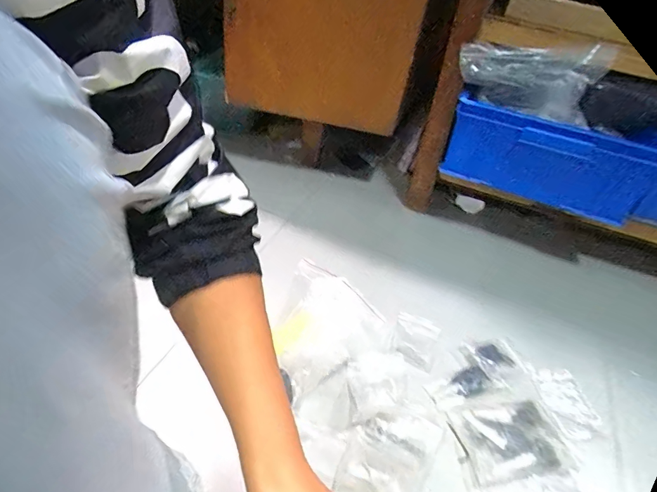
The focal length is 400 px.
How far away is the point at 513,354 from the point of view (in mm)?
603

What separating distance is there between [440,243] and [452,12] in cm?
46.7

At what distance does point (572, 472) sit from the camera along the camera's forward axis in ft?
1.593

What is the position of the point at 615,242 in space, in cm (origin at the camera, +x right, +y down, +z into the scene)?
(57.5, -0.7, 79.4)

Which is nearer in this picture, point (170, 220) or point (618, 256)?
point (170, 220)

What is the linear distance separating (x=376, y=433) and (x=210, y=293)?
1.128ft

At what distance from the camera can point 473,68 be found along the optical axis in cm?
67.4

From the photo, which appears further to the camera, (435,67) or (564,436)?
(435,67)

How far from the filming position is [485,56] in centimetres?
64.5

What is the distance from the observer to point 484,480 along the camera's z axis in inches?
18.12

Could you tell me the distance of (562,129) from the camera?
25.68 inches

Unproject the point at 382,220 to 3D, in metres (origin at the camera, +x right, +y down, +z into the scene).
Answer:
(0.126, -0.060, 0.931)

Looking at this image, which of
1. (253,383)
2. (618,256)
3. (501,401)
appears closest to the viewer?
(253,383)

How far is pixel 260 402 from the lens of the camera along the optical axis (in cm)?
23.8

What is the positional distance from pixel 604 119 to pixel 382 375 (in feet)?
1.947

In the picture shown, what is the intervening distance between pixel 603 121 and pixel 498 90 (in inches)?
7.78

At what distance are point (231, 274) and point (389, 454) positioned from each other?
34.8 cm

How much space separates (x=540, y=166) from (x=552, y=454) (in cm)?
47.2

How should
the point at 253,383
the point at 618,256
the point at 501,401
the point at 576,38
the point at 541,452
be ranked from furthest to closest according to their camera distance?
the point at 618,256 → the point at 576,38 → the point at 501,401 → the point at 541,452 → the point at 253,383

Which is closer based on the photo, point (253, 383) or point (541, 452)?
point (253, 383)

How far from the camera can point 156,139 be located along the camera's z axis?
20.1cm

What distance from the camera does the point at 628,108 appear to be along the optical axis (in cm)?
67.3

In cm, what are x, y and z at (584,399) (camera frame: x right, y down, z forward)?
(36.5, 21.9, 56.5)
